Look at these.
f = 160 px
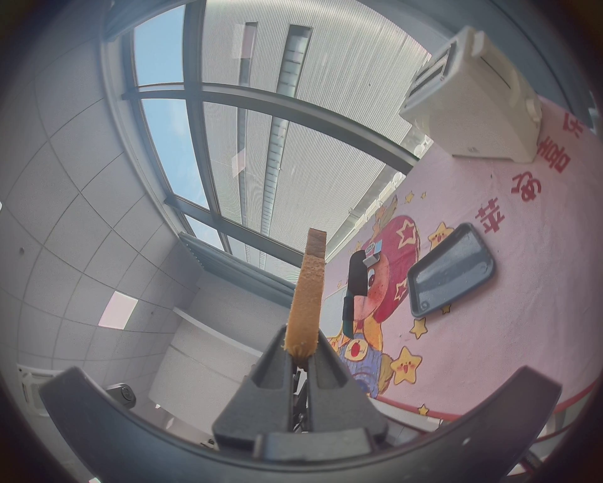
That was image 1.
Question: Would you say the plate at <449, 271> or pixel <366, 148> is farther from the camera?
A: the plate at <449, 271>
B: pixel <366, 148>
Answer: B

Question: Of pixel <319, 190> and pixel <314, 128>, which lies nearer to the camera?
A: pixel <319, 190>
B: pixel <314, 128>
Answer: B

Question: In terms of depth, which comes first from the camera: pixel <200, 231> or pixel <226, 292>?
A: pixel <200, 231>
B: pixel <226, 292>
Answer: A

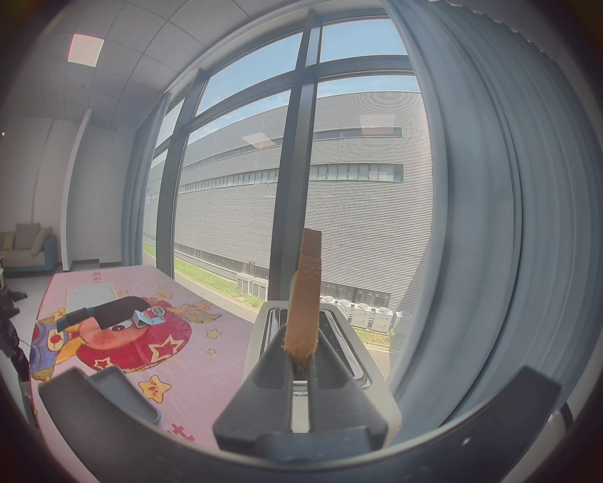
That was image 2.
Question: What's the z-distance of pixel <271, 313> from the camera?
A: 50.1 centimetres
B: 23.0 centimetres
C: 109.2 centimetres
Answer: B

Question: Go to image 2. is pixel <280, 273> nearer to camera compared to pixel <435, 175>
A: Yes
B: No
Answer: B

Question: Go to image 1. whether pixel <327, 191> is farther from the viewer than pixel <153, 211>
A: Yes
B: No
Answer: B

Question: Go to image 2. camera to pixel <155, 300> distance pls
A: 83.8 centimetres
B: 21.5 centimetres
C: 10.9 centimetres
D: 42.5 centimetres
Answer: D

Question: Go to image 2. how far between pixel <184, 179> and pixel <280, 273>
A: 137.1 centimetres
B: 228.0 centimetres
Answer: A

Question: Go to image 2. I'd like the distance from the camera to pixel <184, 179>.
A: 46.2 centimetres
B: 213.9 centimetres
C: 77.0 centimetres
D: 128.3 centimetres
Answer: D

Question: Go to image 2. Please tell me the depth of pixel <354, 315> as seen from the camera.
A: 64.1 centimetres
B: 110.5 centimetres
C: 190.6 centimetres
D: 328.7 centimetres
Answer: A

